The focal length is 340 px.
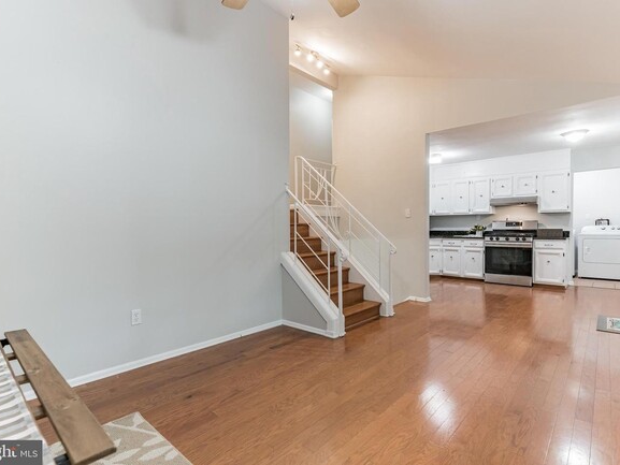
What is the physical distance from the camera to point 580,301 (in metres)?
4.85

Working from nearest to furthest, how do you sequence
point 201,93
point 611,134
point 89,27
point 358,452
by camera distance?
point 358,452
point 89,27
point 201,93
point 611,134

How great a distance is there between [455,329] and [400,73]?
3.55 metres

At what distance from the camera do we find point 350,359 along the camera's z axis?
2.85 meters

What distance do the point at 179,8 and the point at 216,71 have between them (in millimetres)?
555

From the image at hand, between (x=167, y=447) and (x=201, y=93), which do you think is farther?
(x=201, y=93)

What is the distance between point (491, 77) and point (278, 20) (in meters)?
2.67

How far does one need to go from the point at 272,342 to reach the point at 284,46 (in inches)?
128

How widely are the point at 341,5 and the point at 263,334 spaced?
9.77ft

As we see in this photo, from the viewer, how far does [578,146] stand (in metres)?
5.93

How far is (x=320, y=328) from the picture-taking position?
354 cm

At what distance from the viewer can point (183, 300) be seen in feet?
9.90

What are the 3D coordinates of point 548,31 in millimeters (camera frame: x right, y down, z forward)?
(1922, -1617, 2713)

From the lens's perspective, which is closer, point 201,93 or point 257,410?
point 257,410

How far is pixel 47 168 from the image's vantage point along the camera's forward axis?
2313 mm

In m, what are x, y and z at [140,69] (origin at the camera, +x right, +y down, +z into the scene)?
(-1.35, -1.30, 2.74)

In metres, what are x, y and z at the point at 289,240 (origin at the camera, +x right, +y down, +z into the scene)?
(-0.24, 0.09, 4.05)

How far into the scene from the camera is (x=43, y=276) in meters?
2.30

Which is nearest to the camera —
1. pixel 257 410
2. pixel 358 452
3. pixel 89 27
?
pixel 358 452

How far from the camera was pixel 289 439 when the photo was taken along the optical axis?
5.91ft

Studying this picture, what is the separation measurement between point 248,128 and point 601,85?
377 centimetres

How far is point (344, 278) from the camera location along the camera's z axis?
4.39 m

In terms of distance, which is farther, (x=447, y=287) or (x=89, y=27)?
(x=447, y=287)
